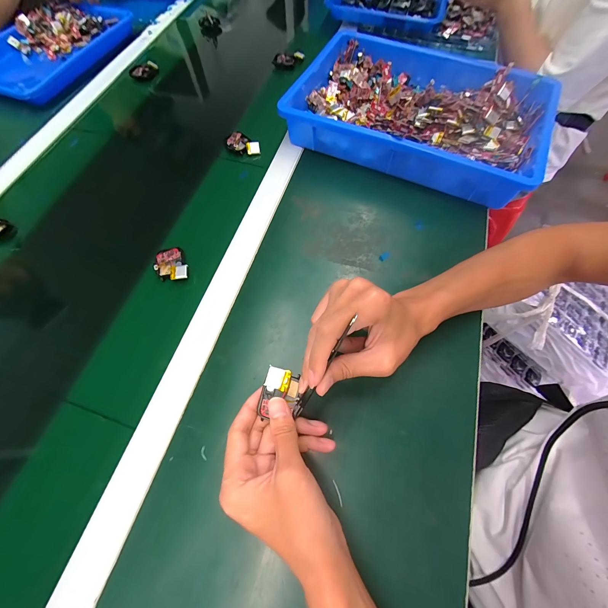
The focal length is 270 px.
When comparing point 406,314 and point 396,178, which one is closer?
point 406,314

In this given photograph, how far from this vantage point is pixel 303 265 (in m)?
0.365

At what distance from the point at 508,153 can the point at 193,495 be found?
2.006 ft

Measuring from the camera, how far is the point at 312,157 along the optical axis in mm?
448

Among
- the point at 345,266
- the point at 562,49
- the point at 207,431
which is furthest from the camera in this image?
the point at 562,49

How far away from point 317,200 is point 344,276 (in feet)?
0.433

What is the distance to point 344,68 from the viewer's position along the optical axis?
47.6 centimetres

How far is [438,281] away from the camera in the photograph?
302mm

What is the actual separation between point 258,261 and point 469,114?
39.9 cm

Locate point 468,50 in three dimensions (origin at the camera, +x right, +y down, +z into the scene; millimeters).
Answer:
(342, -528, 568)

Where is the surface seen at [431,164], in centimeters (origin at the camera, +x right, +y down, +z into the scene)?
(17.3, -19.0, 37.1)

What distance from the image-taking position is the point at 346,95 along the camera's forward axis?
0.464 metres

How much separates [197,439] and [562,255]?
1.459ft

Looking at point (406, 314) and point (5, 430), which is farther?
point (5, 430)

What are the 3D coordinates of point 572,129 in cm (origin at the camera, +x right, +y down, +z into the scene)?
(60.9, -39.5, 61.9)

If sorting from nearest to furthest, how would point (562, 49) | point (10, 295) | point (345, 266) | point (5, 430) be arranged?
point (345, 266)
point (562, 49)
point (5, 430)
point (10, 295)

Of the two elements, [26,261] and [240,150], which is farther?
[26,261]

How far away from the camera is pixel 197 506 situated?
0.260 meters

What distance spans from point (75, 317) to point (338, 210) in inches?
38.58

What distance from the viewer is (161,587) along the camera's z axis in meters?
0.238

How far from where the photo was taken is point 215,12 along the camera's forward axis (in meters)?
0.964

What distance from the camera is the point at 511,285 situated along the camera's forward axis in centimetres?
30.2

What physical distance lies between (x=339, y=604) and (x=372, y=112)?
55.8 centimetres
